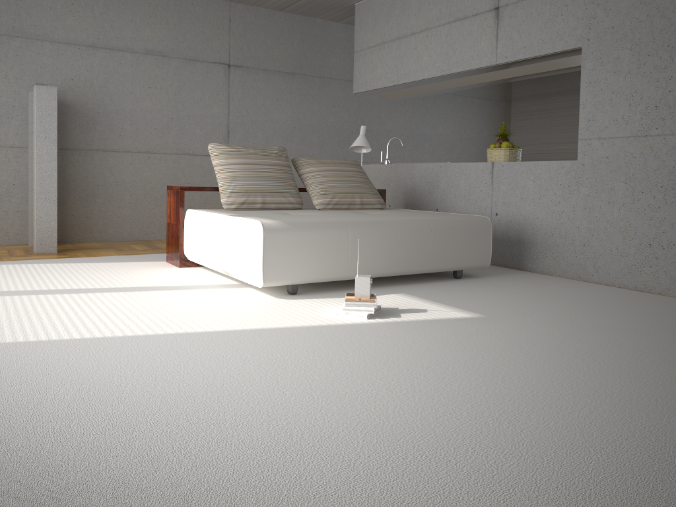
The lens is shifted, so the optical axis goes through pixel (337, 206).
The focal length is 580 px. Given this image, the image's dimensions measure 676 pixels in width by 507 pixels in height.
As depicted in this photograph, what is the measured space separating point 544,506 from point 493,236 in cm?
443

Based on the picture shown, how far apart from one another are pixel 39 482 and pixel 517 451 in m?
1.32

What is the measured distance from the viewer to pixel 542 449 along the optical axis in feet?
5.76

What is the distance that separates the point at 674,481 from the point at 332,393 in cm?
111

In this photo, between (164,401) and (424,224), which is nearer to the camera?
(164,401)

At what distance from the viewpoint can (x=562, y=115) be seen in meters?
9.81

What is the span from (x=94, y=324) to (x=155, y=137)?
180 inches

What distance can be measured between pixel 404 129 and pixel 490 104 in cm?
202

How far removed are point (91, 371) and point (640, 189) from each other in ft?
13.2

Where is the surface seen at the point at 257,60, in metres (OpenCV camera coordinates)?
(-1.10, -2.01, 8.01)

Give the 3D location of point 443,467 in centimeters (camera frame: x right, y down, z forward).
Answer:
(30, 73, 163)

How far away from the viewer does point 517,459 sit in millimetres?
1689

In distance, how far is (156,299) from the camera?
12.4 ft

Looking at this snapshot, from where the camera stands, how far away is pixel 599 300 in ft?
13.3

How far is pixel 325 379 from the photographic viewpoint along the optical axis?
2325 millimetres

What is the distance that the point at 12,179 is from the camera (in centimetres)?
650

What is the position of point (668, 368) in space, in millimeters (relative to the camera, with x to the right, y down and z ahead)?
(1459, 712, 2576)

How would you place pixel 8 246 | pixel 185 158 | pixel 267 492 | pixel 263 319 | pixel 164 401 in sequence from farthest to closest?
pixel 185 158, pixel 8 246, pixel 263 319, pixel 164 401, pixel 267 492

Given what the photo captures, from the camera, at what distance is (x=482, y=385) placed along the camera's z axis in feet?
7.56

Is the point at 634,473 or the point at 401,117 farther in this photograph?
the point at 401,117

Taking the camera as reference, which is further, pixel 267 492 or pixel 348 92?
pixel 348 92

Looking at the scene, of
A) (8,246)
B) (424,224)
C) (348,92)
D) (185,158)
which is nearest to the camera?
(424,224)

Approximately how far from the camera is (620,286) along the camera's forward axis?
462 cm
